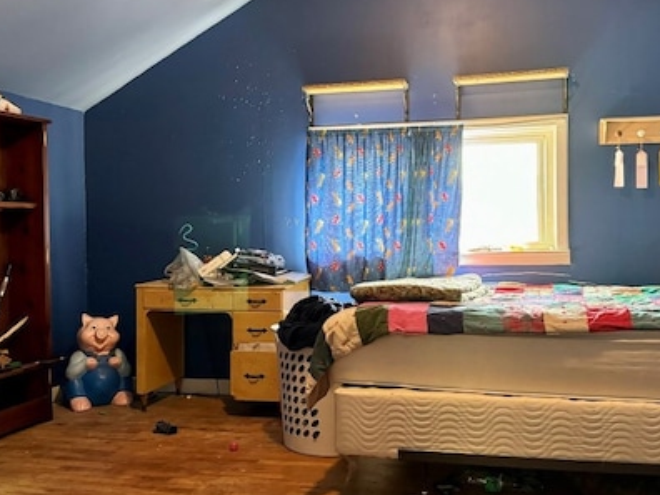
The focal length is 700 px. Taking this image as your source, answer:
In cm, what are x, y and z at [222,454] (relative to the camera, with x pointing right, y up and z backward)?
(-52, -100, -344)

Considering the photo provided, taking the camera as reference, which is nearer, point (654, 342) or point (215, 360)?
point (654, 342)

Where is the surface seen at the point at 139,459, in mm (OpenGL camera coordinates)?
(-901, -1000, -3391)

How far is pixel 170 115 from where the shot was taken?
15.5 ft

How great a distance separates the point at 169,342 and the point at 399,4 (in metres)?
2.54

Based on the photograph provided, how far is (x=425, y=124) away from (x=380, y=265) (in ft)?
2.92

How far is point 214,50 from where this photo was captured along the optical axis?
4.61 m

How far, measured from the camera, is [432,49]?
13.8 feet

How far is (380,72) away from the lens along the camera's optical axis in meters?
4.31

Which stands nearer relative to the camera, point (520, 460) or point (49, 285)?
point (520, 460)

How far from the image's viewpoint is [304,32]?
4437 millimetres

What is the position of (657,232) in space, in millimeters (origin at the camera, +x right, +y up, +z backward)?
(1845, 85, -3898)

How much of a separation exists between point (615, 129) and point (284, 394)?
233 centimetres

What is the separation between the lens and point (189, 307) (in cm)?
414

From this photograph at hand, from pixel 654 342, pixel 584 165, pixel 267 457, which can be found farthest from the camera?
pixel 584 165

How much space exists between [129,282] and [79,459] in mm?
1628

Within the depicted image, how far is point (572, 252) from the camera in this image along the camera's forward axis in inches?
158

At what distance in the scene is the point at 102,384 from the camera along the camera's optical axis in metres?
4.37

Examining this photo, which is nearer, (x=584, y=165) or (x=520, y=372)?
(x=520, y=372)

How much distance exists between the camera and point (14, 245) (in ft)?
13.7

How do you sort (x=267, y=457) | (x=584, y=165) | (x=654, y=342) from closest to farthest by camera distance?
(x=654, y=342)
(x=267, y=457)
(x=584, y=165)

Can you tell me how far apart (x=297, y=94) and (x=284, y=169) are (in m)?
0.48

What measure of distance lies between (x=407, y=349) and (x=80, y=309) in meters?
2.89
